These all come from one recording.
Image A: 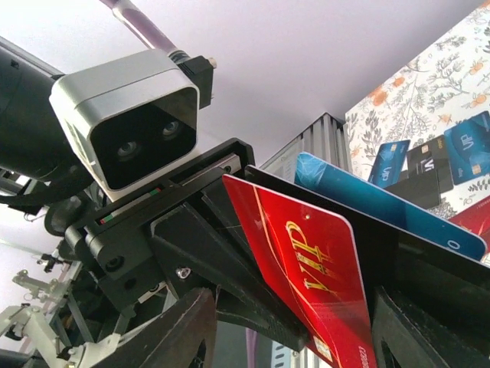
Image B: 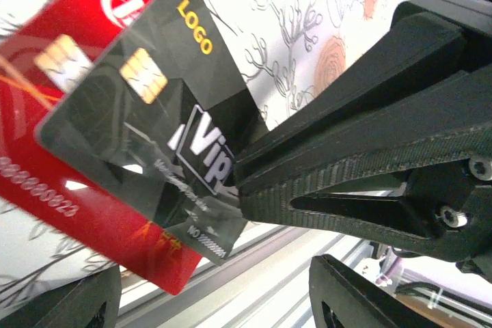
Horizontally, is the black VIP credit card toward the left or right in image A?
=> right
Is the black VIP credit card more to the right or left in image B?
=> left
